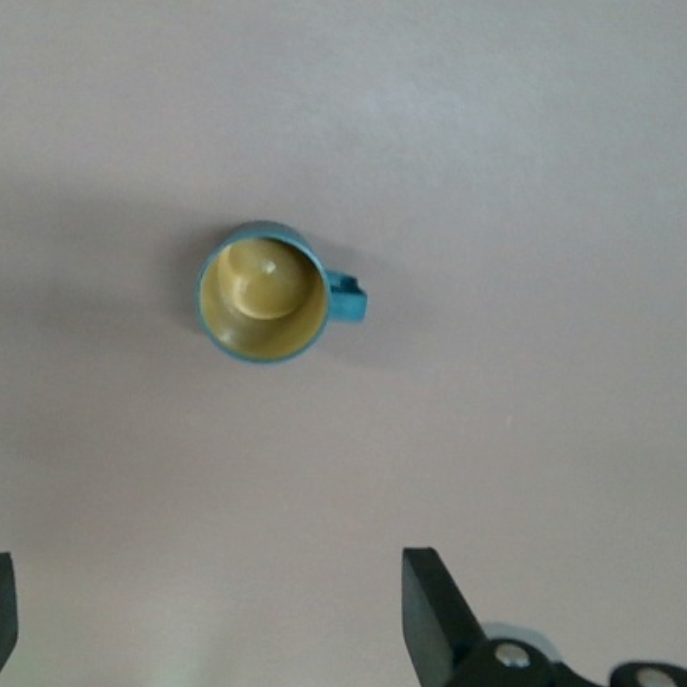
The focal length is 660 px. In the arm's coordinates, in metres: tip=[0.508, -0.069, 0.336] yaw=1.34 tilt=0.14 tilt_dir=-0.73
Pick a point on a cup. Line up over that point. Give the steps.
Cup: at (269, 298)
Going straight down, the gripper lands at: (263, 298)
Offset right in the picture ≈ 0.005 m
Offset up in the picture ≈ 0.000 m
Picture right, in the arm's axes = (cos(yaw), sin(yaw)) = (cos(1.34), sin(1.34)) = (0.229, 0.973)
Picture up, in the arm's axes = (-sin(yaw), cos(yaw)) = (-0.973, 0.229)
Move = offset right * picture right + offset up * picture up = 0.005 * (0.229, 0.973) + 0.000 * (-0.973, 0.229) = (0.001, 0.005) m
New position = tip + move = (0.508, -0.069) + (0.001, 0.005) = (0.509, -0.064) m
Length of the move = sqrt(0.001^2 + 0.005^2) = 0.005 m
Lined up before moving (within 0.02 m)? 0.005 < 0.02, so yes
